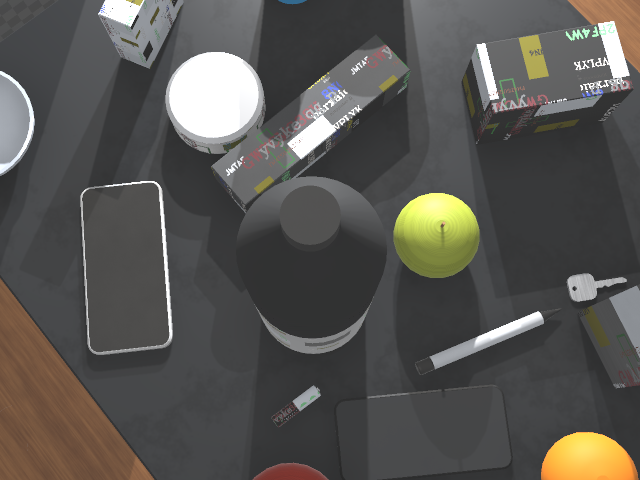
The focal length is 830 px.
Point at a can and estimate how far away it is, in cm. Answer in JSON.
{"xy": [215, 102], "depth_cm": 71.2}
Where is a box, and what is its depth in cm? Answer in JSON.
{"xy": [312, 122], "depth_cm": 70.5}
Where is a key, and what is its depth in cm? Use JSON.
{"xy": [588, 286], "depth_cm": 70.9}
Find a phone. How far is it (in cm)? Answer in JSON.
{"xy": [125, 268], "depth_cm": 70.7}
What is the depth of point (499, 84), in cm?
67.1
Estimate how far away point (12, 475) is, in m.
1.429
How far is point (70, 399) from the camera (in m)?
1.458
